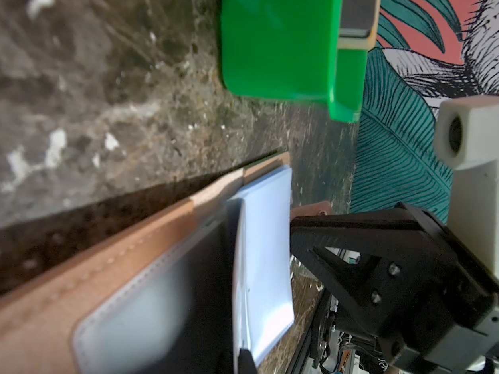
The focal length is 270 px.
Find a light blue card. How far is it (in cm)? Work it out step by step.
Position in the image: (263, 253)
Edge pixels: (261, 177), (264, 358)
Span in the image = √((264 - 261)² + (358 - 177)²) = 181 px
Physical span ≈ 9.3 cm
Distance = focal length × physical span / span in the image = 270 × 9.3 / 181 = 13.9 cm
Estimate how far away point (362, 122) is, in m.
0.61
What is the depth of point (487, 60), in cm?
49.4
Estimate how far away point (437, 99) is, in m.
0.54
